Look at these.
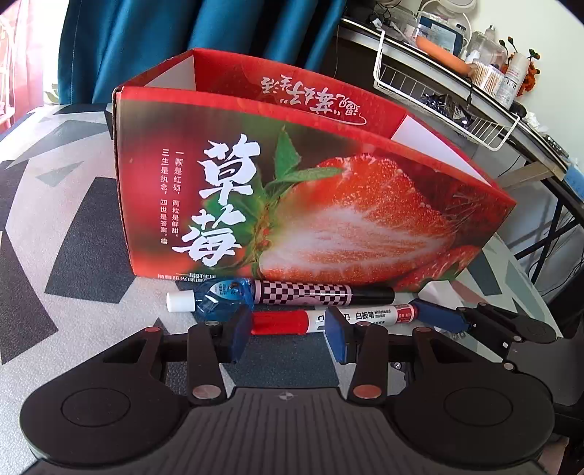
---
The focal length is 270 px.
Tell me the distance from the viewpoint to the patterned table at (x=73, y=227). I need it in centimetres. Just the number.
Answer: 17.8
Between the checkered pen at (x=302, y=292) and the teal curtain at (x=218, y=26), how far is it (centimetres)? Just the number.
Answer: 42.2
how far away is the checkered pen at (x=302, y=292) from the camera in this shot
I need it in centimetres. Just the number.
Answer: 18.7
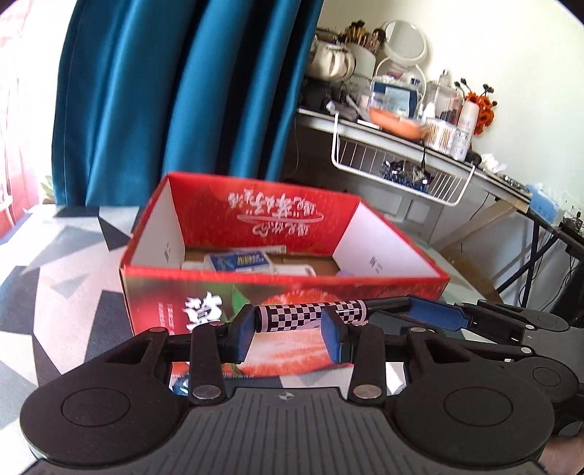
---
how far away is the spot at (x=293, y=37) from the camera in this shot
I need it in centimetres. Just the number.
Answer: 43.9
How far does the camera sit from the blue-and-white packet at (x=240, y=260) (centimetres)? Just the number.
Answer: 30.9
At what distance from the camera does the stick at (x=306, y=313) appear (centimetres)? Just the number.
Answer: 14.8
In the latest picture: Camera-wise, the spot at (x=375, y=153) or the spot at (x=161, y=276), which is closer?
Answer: spot at (x=161, y=276)
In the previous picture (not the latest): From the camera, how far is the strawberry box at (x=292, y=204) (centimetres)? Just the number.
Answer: 14.6
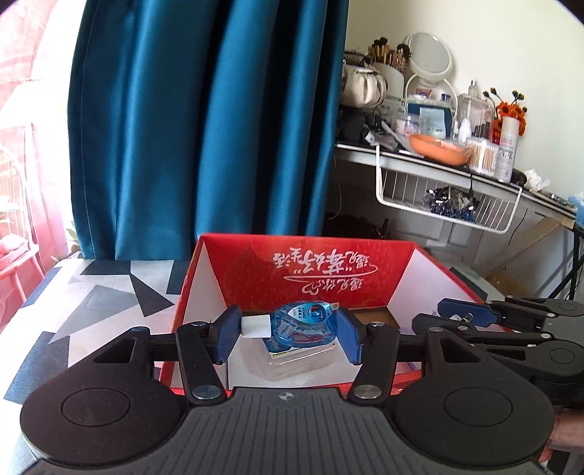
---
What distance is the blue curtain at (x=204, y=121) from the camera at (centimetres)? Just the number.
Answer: 38.7
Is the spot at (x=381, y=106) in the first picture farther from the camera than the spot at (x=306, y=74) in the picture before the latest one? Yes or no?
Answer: no
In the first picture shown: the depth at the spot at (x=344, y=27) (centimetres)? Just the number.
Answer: 40.2
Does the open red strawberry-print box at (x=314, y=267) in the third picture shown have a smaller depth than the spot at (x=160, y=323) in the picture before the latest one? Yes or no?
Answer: no
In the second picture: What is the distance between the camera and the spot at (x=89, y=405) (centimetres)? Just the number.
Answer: 4.4
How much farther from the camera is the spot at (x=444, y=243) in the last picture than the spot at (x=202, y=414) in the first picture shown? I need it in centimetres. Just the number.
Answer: 99.0
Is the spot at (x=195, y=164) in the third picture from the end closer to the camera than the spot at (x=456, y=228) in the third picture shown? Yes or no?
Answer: yes
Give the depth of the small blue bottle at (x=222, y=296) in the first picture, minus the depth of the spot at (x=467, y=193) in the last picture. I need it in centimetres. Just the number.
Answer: -39.2
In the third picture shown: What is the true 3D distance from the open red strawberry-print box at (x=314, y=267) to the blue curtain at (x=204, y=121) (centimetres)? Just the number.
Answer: 28.2
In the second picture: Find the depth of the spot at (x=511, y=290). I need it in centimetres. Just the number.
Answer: 116.5
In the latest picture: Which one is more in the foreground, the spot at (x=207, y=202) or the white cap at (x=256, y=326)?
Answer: white cap at (x=256, y=326)
